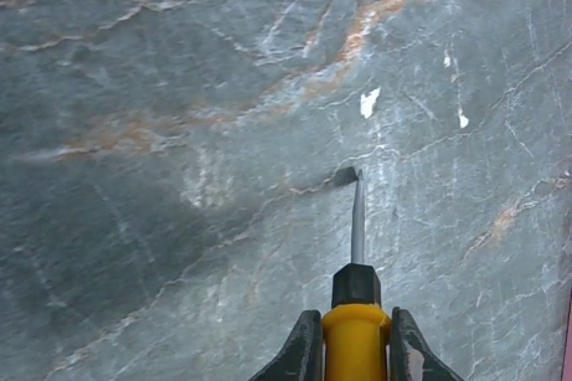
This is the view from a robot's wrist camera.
Query: How much space is there between your fingertips and the yellow-handled screwdriver seen at (356, 364)?
Result: Approx. 33 mm
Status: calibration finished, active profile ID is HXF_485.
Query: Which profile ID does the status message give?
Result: HXF_485
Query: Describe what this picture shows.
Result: A dark gripper holds a yellow and black screwdriver with its metal tip pointing over a grey, veined, stone-like surface.
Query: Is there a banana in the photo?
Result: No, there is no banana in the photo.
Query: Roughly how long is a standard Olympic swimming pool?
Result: 50 metres
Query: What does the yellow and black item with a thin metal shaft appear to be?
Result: It appears to be a screwdriver.
